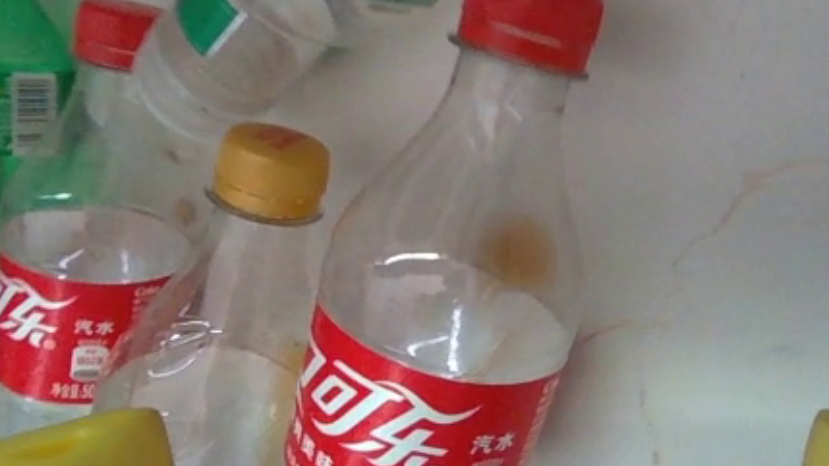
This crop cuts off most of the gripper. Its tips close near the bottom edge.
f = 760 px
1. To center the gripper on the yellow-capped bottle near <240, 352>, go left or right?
left
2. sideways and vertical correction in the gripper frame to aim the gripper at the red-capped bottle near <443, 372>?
0.9 centimeters to the left / 3.5 centimeters down
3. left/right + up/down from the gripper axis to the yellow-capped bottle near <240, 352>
6.7 centimeters to the left / 6.4 centimeters down
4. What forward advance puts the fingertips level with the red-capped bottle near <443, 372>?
5.4 centimeters
